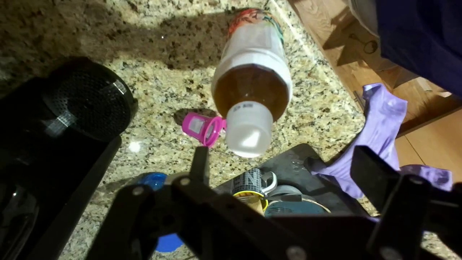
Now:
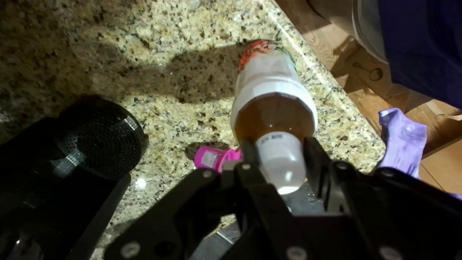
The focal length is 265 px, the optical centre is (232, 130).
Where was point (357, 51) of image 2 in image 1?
[354, 22]
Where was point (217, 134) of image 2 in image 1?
[205, 101]
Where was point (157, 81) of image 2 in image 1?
[145, 46]
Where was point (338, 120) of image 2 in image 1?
[322, 93]
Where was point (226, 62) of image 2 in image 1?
[215, 30]
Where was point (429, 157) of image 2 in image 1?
[415, 131]
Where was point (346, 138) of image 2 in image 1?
[328, 110]
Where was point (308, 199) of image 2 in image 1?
[293, 166]
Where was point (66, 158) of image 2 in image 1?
[57, 119]
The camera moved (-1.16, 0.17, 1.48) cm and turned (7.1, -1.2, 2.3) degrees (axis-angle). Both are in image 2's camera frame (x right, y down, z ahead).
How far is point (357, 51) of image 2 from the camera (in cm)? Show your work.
Same point in image 1: (354, 22)
Lens distortion: small
Corrected for the turn = (354, 22) rotated by (-7.1, 1.2, -2.3) degrees = (352, 53)
Shift in x = 352 − 357 = -5 px, too small to triangulate
Depth by eye ≈ 113.5 cm
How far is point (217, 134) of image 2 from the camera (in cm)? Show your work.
Same point in image 1: (205, 101)
Lens distortion: small
Corrected for the turn = (205, 101) rotated by (-7.1, 1.2, -2.3) degrees = (210, 135)
Shift in x = 210 − 217 = -7 px, too small to triangulate
Depth by eye ≈ 39.3 cm
